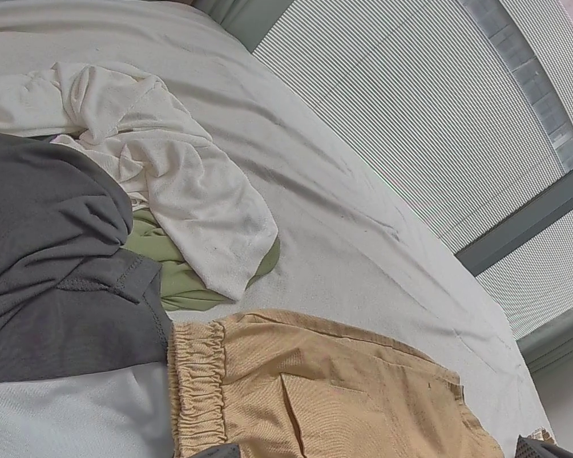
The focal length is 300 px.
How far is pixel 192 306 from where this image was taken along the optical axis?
24.9 centimetres

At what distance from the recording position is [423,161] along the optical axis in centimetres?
116.5

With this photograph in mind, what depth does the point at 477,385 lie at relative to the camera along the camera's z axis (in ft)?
1.536

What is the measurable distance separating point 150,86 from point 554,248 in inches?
65.60

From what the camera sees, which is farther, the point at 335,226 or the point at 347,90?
the point at 347,90

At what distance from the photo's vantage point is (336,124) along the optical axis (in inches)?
45.94

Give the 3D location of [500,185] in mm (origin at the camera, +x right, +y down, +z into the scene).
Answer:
(950, -249, 1135)

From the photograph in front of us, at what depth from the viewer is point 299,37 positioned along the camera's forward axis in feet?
3.435

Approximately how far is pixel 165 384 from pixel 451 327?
0.613 metres

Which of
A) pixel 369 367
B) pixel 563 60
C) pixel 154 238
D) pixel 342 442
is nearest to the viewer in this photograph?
pixel 342 442

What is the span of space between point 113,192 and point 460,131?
4.078ft

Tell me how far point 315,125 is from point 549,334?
5.605ft

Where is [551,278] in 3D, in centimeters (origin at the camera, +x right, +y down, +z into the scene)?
(139.3, 19.7, 115.1)

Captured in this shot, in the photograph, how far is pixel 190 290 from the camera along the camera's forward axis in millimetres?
252

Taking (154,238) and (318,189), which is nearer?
(154,238)

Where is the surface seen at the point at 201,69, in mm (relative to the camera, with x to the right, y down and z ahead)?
(-182, -323, 596)

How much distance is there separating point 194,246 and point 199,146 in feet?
0.373

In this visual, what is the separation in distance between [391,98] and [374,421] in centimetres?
114.5

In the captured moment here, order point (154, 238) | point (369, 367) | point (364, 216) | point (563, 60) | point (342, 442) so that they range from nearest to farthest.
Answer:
point (342, 442), point (154, 238), point (369, 367), point (364, 216), point (563, 60)

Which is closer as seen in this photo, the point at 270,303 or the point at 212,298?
the point at 212,298

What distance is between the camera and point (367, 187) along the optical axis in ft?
2.793

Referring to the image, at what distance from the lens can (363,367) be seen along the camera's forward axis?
27.7 cm

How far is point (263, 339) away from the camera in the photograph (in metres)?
0.206
